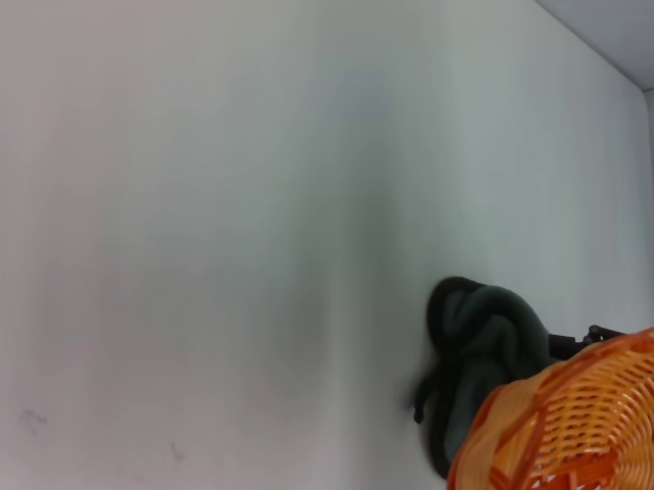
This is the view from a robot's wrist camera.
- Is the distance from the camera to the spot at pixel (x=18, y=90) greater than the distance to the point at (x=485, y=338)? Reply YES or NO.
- NO
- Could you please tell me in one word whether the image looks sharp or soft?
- Soft
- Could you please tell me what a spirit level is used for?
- A spirit level is used to check whether a surface is perfectly horizontal or vertical.
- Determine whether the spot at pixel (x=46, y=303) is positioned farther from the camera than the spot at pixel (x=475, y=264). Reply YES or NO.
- NO
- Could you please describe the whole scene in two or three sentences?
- A pale, mostly empty surface fills most of the view, with a few faint dark marks near the lower left. In the lower right there is an orange woven basket, and beside it lies a dark grey-green item with black edging that looks like soft fabric.
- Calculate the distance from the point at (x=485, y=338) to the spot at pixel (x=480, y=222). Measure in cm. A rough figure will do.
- 9 centimeters
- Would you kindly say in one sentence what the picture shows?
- The picture shows an orange woven basket next to a dark, soft-looking item with black edging on a pale, plain surface.
